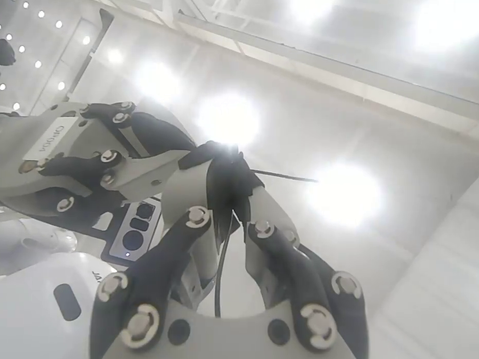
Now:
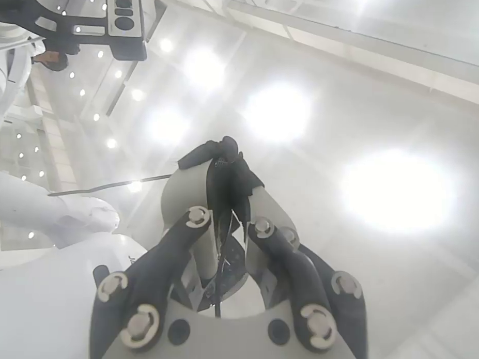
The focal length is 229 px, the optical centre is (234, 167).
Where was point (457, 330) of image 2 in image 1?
[403, 309]
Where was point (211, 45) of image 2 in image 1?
[163, 57]
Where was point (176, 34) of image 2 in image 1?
[126, 45]
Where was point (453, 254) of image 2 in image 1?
[394, 241]
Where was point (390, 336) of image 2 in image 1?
hidden
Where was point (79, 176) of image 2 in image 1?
hidden
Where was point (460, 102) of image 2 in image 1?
[386, 109]
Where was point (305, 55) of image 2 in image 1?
[256, 68]
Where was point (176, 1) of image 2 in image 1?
[124, 12]
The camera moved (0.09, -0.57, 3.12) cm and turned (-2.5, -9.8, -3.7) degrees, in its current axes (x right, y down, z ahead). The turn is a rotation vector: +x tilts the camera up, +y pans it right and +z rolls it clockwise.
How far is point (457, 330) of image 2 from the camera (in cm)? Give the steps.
Match in image 1: (403, 309)
Lens distortion: small
With the camera's turn undone = (403, 309) rotated by (2.5, 9.8, 3.7) degrees = (455, 329)
Parallax in x = 455 - 457 = -2 px, too small to triangulate
Depth by eye ~ 334.5 cm
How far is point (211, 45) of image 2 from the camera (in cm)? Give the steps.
Match in image 1: (163, 57)
Lens distortion: small
With the camera's turn undone = (163, 57) rotated by (2.5, 9.8, 3.7) degrees = (210, 45)
Parallax in x = 210 - 211 = -1 px, too small to triangulate
Depth by eye ~ 520.2 cm
